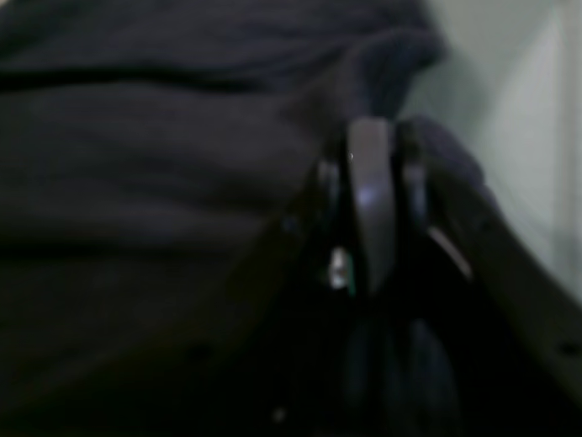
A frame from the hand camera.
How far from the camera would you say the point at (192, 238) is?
186 mm
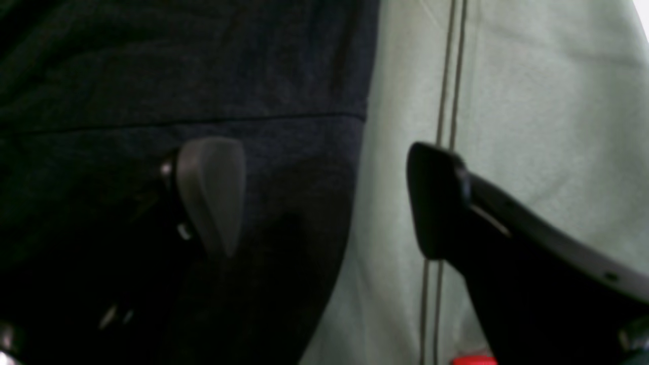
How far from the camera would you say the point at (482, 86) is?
184 mm
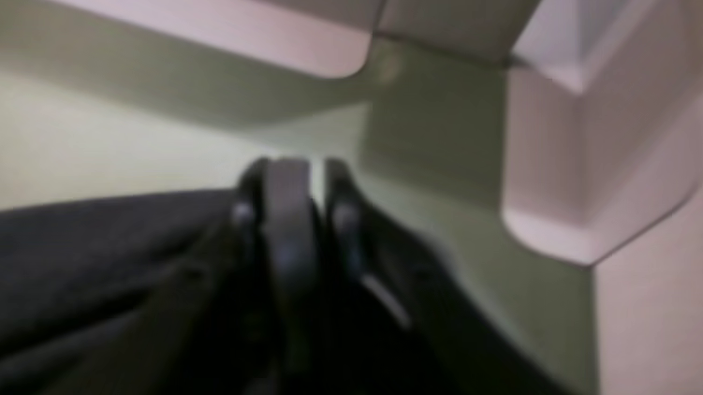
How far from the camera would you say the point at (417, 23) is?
407 mm
